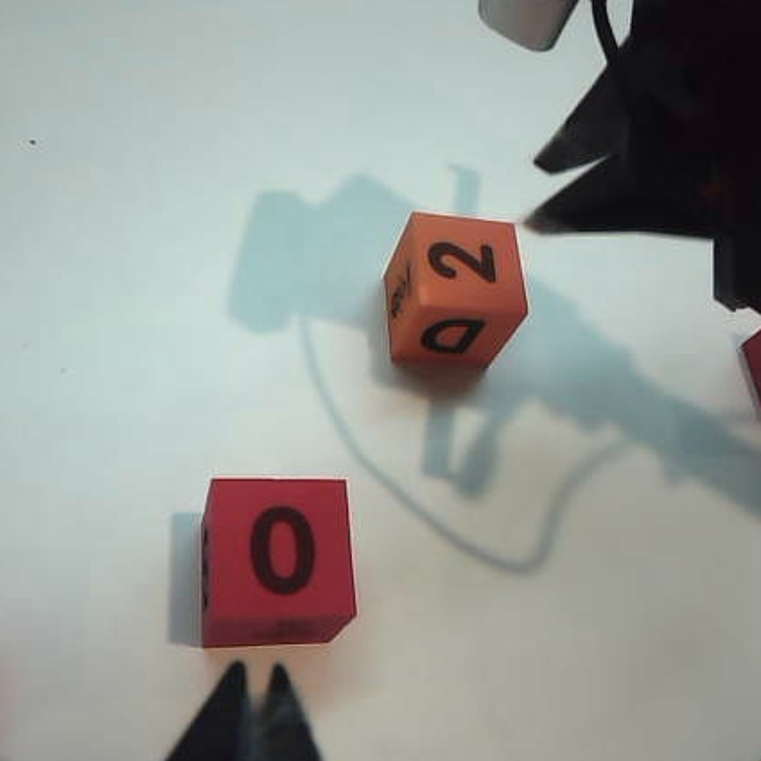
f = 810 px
Report the distance the red block at (277, 584) lies ahead of the fingertips along the gripper's heading. In millimetres, please. Answer: 145 millimetres
What left-right shift would put the TCP in line with the orange block at (453, 279)? In millimetres, please. Answer: right 59 millimetres
